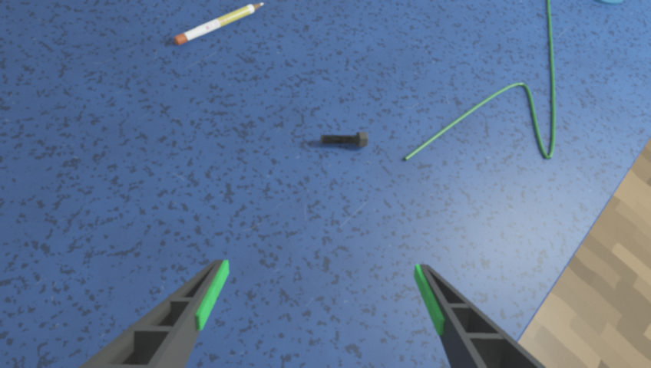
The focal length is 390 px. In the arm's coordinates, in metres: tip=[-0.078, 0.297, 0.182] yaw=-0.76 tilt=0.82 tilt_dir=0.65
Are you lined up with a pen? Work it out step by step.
Pen: pixel (215, 24)
Spot straight below the gripper: (281, 330)
Error right in the picture ≈ -0.084 m
Error up in the picture ≈ 0.268 m
Picture right, in the arm's axes = (cos(yaw), sin(yaw)) = (cos(-0.76), sin(-0.76)) = (0.725, -0.689)
Picture up, in the arm's axes = (-sin(yaw), cos(yaw)) = (0.689, 0.725)
Move = error right * picture right + error up * picture up = -0.084 * (0.725, -0.689) + 0.268 * (0.689, 0.725) = (0.124, 0.252) m
Goal = tip + move = (-0.078, 0.297) + (0.124, 0.252) = (0.046, 0.549) m
Distance to move = sqrt(0.124^2 + 0.252^2) = 0.281 m
Lined up (within 0.02 m)? 0.281 >= 0.02, so no
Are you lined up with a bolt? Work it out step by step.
Bolt: pixel (346, 139)
Spot straight below the gripper: (281, 330)
Error right in the picture ≈ 0.041 m
Error up in the picture ≈ 0.154 m
Picture right, in the arm's axes = (cos(yaw), sin(yaw)) = (cos(-0.76), sin(-0.76)) = (0.725, -0.689)
Picture up, in the arm's axes = (-sin(yaw), cos(yaw)) = (0.689, 0.725)
Move = error right * picture right + error up * picture up = 0.041 * (0.725, -0.689) + 0.154 * (0.689, 0.725) = (0.136, 0.083) m
Goal = tip + move = (-0.078, 0.297) + (0.136, 0.083) = (0.058, 0.380) m
Distance to move = sqrt(0.136^2 + 0.083^2) = 0.159 m
Lined up (within 0.02 m)? 0.159 >= 0.02, so no
